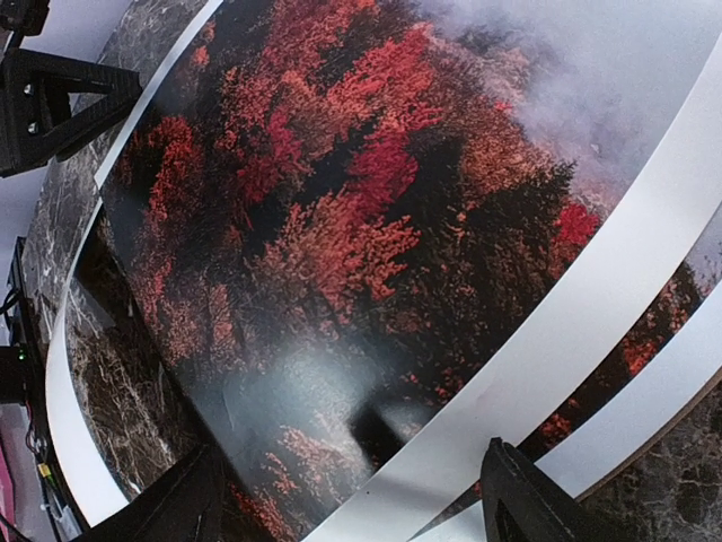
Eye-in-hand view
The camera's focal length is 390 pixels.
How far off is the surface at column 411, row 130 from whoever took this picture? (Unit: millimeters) 121 mm
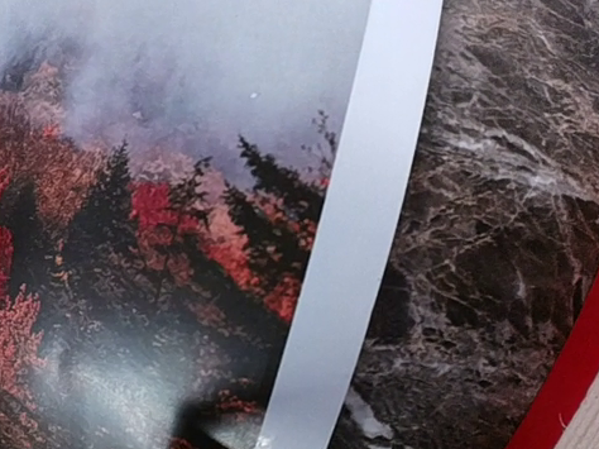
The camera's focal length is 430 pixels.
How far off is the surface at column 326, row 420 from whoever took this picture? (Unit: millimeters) 91 mm
